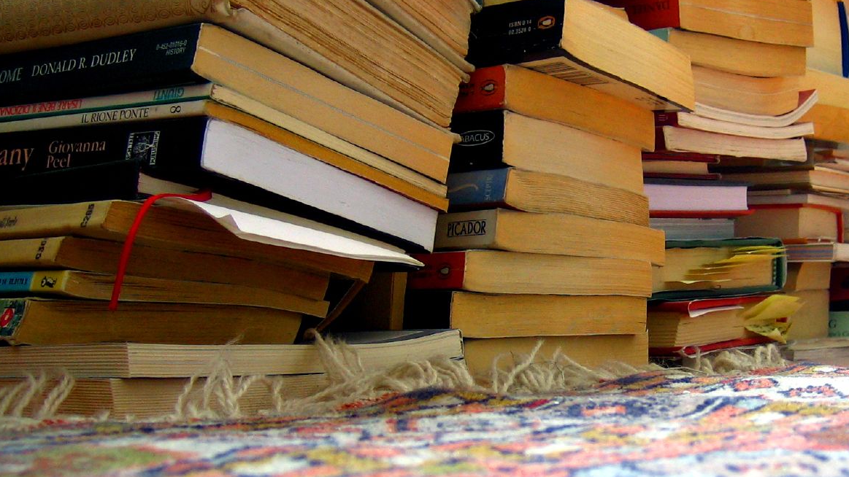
Let me know the depth of the book stack leaning seen at <552, 188>.
A) 154.2 inches B) 17.2 inches C) 35.8 inches D) 74.2 inches
C) 35.8 inches

What's the depth of the hardcover book seen at <532, 273> in this frame?
A) 35.0 inches B) 73.5 inches
A) 35.0 inches

Depth estimate for the book spine seen at <517, 30>, please.
A) 35.3 inches B) 19.2 inches C) 64.7 inches
A) 35.3 inches

